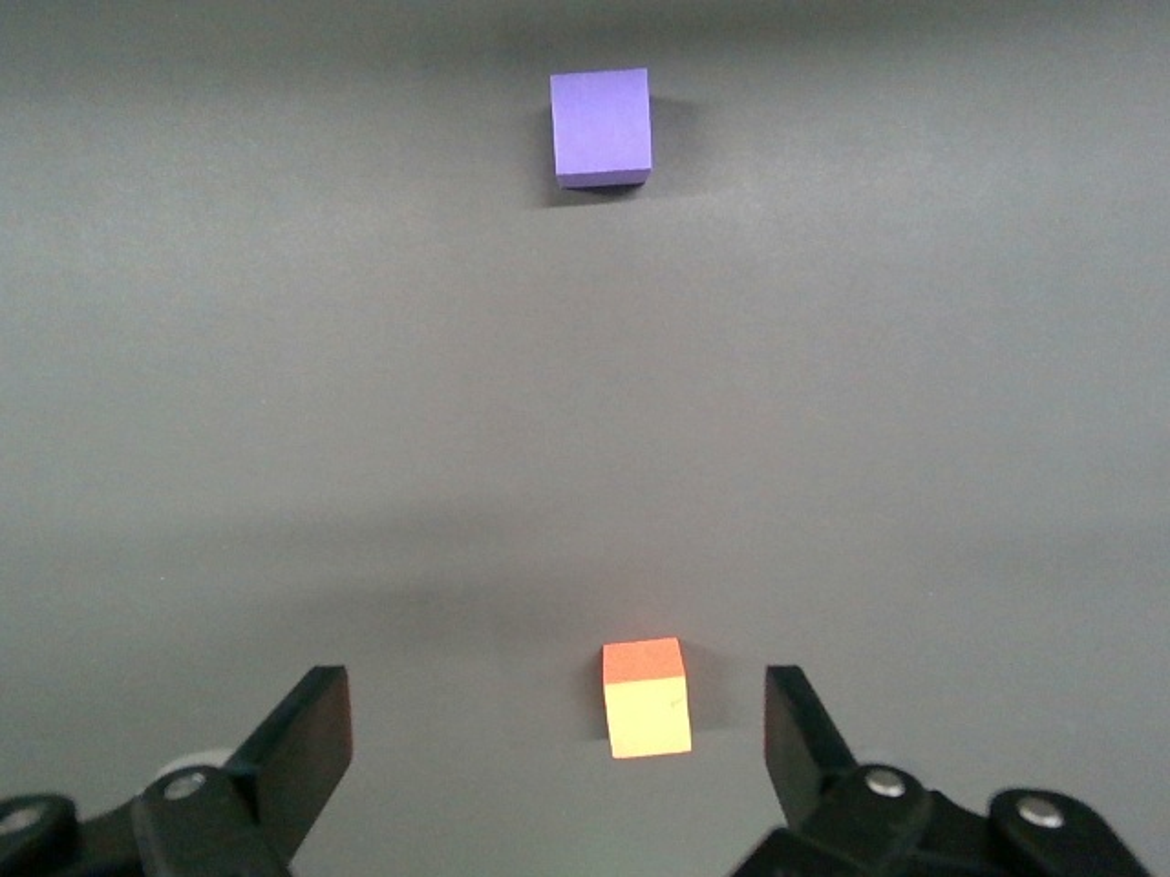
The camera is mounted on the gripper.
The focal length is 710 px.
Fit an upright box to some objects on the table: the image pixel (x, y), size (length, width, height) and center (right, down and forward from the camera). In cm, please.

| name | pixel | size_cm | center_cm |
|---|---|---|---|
| orange and yellow block | [644, 682] | [7.1, 5.9, 5.2] | [4.7, 19.8, 54.6] |

